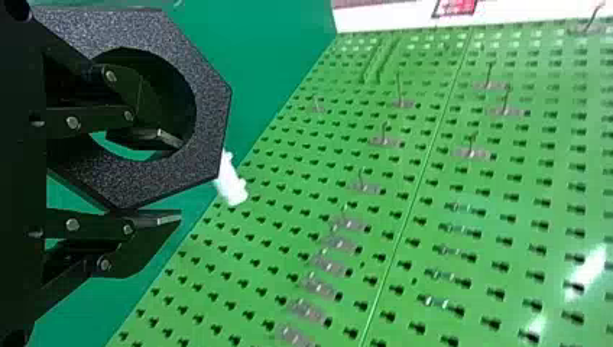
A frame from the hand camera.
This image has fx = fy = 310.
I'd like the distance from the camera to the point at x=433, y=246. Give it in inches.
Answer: 23 inches, roughly.
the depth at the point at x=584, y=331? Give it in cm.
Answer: Roughly 44 centimetres from the viewpoint.
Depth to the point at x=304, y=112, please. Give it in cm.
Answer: It's about 98 centimetres away.
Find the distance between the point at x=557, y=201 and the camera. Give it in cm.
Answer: It's 57 centimetres away.
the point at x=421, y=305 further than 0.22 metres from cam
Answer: Yes.
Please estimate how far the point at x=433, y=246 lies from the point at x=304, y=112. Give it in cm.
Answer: About 57 centimetres.
